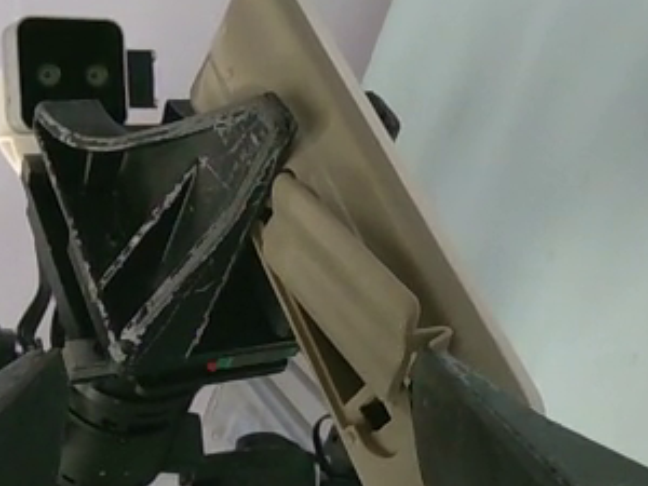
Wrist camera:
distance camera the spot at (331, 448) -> 62.2 cm, roughly.
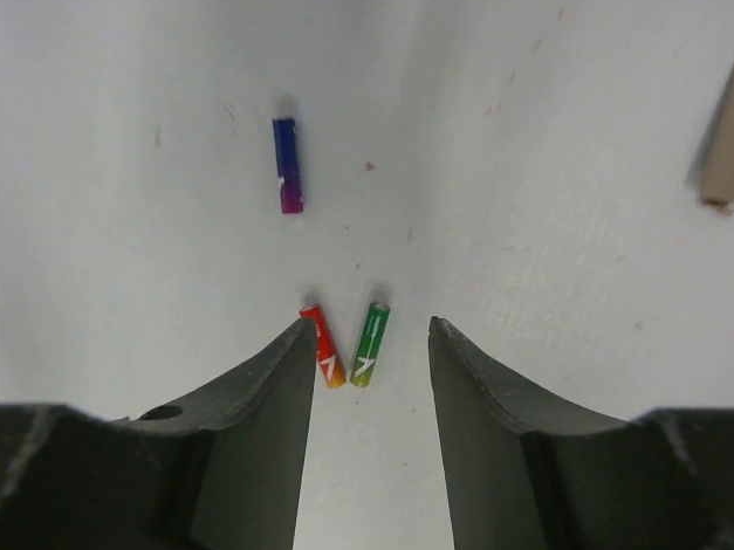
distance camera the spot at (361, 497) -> 25.5 cm, roughly.
